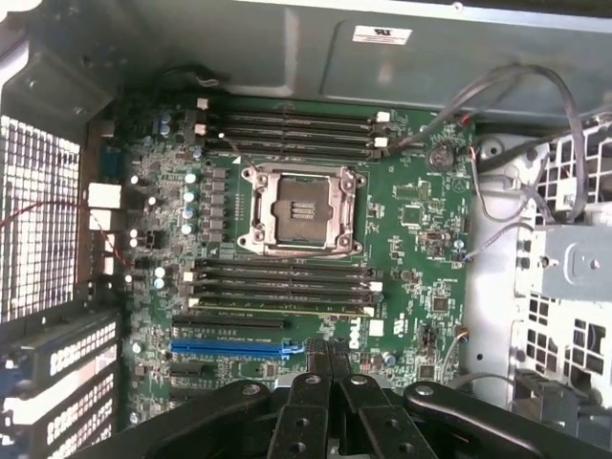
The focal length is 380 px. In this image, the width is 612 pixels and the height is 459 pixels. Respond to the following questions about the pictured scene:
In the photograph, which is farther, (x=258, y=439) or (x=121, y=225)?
(x=121, y=225)

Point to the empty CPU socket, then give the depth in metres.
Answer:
[301,208], 0.312 metres

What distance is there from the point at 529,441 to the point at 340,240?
0.773 feet

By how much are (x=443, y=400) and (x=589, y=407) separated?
239 millimetres

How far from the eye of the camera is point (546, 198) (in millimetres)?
320

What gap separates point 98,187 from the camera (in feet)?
0.911

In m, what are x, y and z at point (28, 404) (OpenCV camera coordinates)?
(-0.151, 0.093, 0.203)

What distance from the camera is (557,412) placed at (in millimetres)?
258

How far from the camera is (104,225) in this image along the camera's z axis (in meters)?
0.280

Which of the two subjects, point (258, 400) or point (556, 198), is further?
point (556, 198)

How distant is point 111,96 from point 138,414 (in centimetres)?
25.1

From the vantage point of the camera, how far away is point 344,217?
0.312 meters

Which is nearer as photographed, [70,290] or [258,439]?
[258,439]

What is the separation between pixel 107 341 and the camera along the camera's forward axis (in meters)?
0.285

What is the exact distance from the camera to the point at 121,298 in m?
0.309

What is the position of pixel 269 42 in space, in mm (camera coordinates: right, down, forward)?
(-22, -117, 228)

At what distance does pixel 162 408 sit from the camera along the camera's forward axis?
0.311 meters

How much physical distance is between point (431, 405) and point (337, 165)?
0.242m
